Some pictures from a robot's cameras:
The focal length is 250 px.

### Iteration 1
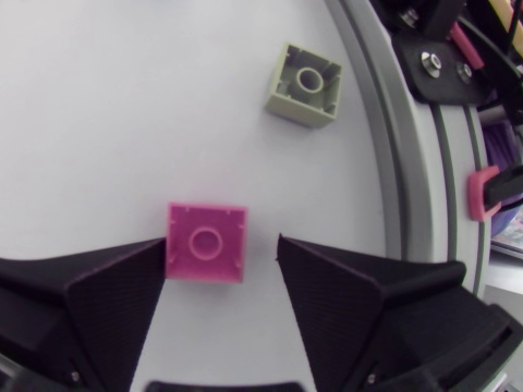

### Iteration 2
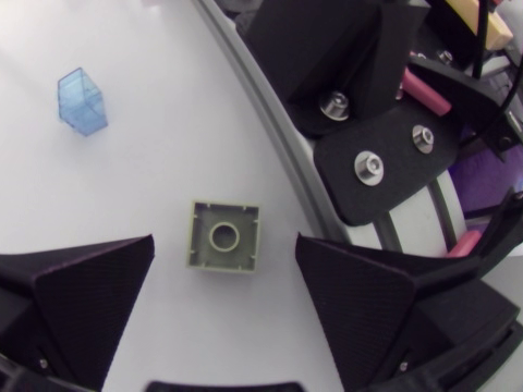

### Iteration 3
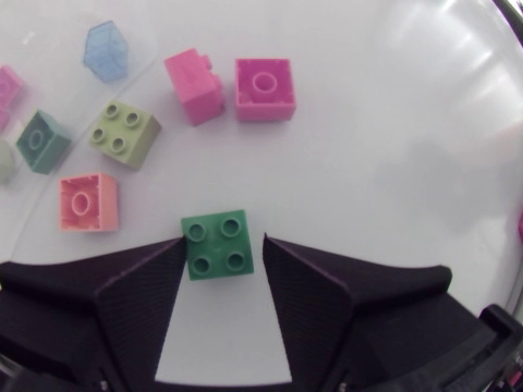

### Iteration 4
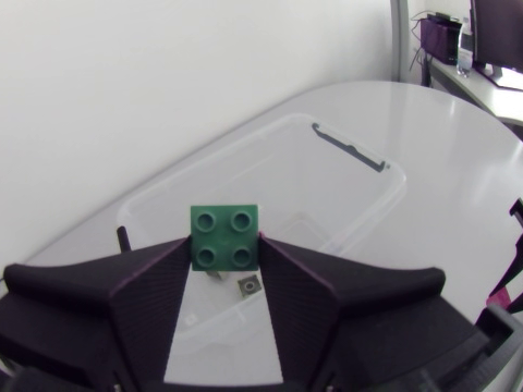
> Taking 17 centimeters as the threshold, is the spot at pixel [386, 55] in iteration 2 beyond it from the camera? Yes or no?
no
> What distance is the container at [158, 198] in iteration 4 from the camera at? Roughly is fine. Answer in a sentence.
The depth of the container at [158, 198] in iteration 4 is 28 centimeters.
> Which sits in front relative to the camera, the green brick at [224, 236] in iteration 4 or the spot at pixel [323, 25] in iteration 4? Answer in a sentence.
Looking at the green brick at [224, 236] in iteration 4 and the spot at pixel [323, 25] in iteration 4, what sits nearer the lens is the green brick at [224, 236] in iteration 4.
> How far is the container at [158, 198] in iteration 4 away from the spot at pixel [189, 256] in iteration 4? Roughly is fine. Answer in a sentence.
The actual distance between the container at [158, 198] in iteration 4 and the spot at pixel [189, 256] in iteration 4 is close to 20 centimeters.
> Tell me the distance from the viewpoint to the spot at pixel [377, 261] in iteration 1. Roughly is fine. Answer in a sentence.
Along the camera's viewing axis, the spot at pixel [377, 261] in iteration 1 is 6 centimeters out.
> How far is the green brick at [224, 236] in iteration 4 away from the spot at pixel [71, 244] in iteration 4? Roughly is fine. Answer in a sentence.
Measured in 3D, the distance from the green brick at [224, 236] in iteration 4 to the spot at pixel [71, 244] in iteration 4 is 56 centimeters.
